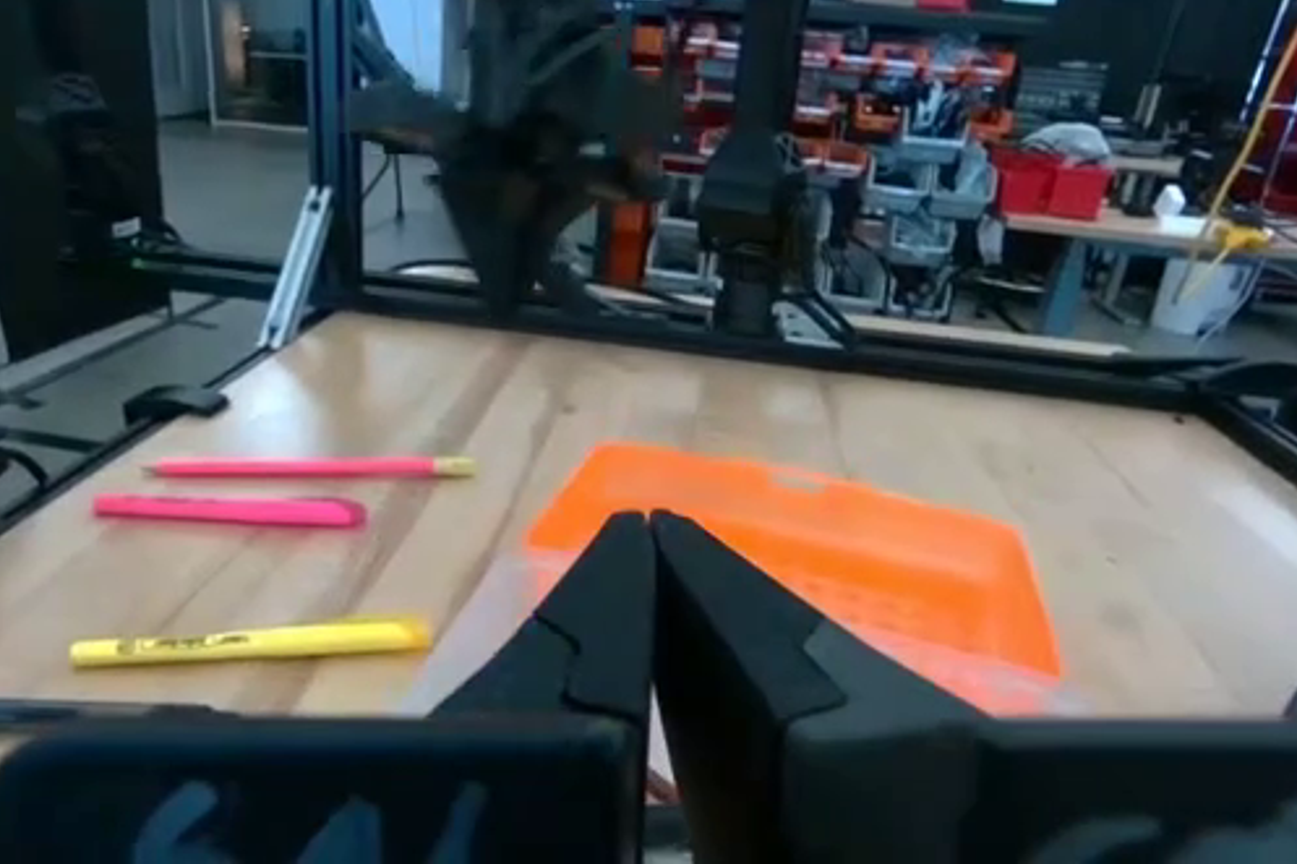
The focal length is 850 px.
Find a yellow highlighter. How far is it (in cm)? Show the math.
Location: (345, 638)
Endpoints: (71, 652), (428, 632)
Size in the image = √((428 - 71)² + (652 - 632)²) = 358 px
True size ≈ 13.7 cm
Distance = focal length × true size / size in the image = 850 × 13.7 / 358 = 32.5 cm
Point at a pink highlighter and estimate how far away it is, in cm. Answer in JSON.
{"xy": [293, 512], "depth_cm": 42.5}
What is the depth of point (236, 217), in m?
3.518
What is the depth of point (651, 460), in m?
0.488
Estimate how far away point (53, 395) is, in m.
2.454
